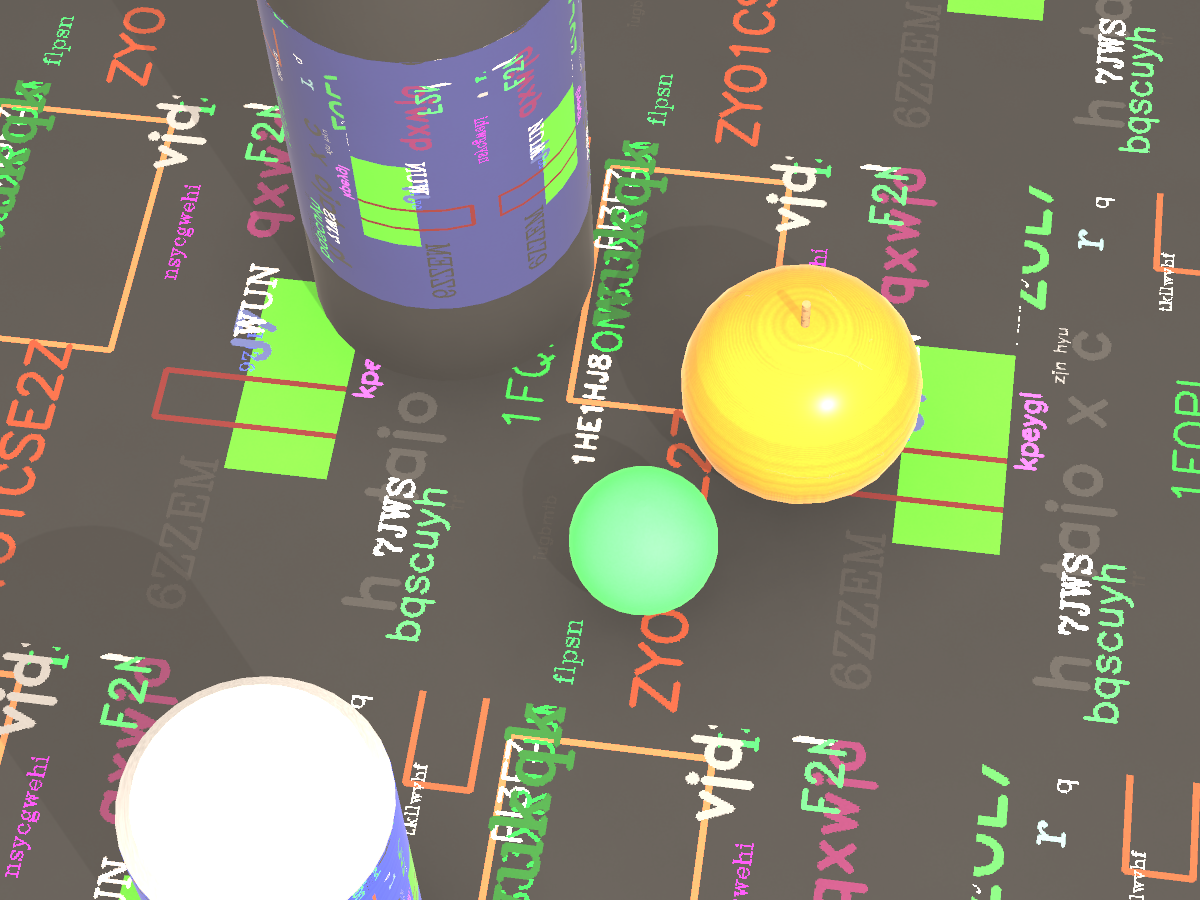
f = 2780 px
Tell me which of the spot at [316, 791] and the ball at [643, 540] sits nearer to the lens.
=> the spot at [316, 791]
What distance separates the ball at [643, 540] from the spot at [531, 378]? Roughly is fine.
=> 95 mm
Does the camera see the spot at [531, 378] at a greater distance than the spot at [136, 806]?
=> yes
I want to know how far the spot at [120, 866] is from the spot at [136, 806]. Roughly is fine.
=> 130 mm
Between the spot at [421, 75] and the spot at [434, 130], how far is it? Roughly is fine.
=> 24 mm
How far into the scene is the spot at [890, 109], counting from the camera? Roughly is fine.
=> 898 mm
How far off is the spot at [421, 75] from whoever took this picture? Roughly is fine.
=> 721 mm
What's the depth of the spot at [120, 866] in this frame? Roughly is fine.
=> 773 mm
